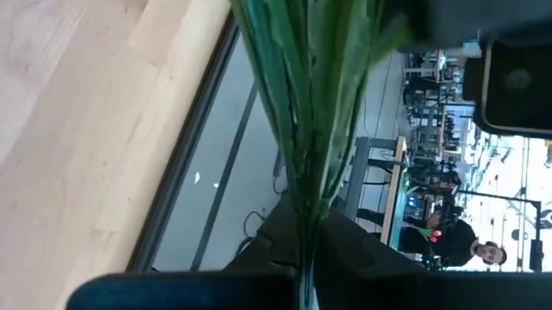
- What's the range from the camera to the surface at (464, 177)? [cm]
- about 359.6 cm
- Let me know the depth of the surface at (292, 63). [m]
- about 0.067 m
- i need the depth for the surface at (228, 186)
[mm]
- about 1949 mm
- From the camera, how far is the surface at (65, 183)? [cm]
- about 28.5 cm
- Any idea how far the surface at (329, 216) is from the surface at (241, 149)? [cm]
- about 195.5 cm
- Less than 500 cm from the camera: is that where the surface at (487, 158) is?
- yes
